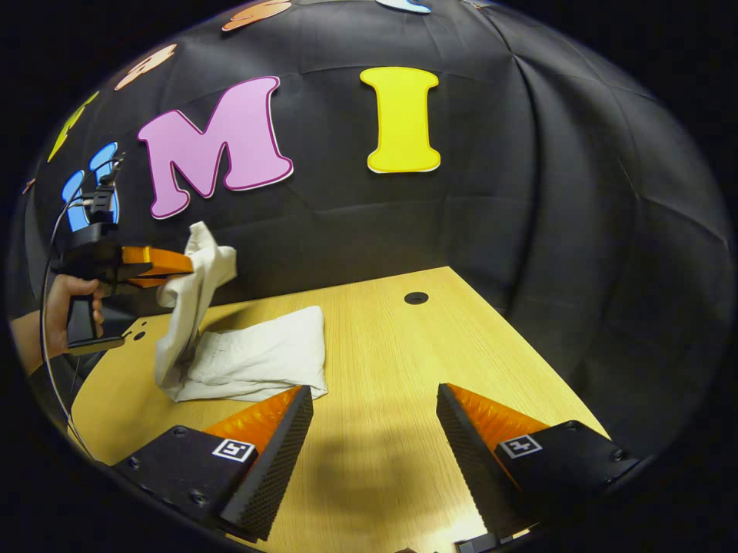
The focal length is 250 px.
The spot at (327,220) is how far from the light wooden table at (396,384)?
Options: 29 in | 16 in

16 in

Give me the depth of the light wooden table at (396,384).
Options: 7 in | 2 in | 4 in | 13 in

13 in

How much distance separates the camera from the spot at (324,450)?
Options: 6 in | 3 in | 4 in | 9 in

9 in

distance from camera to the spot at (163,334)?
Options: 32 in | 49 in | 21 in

21 in

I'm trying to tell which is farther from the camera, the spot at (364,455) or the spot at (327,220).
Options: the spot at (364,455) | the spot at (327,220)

the spot at (327,220)

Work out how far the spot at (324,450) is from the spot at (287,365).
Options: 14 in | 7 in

7 in

